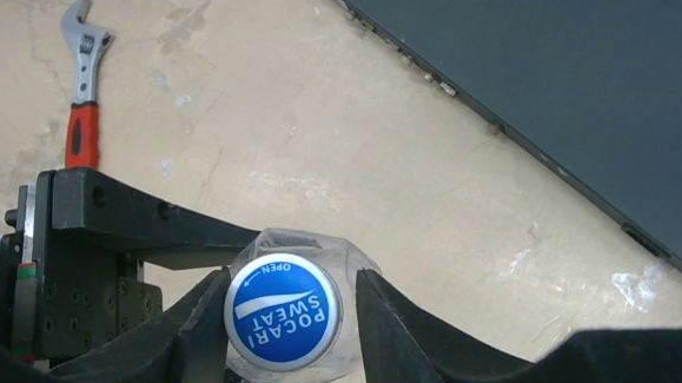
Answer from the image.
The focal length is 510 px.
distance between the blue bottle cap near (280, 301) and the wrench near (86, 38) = 20.6 in.
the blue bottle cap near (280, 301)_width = 1.1 in.
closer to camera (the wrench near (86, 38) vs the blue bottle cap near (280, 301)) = The blue bottle cap.
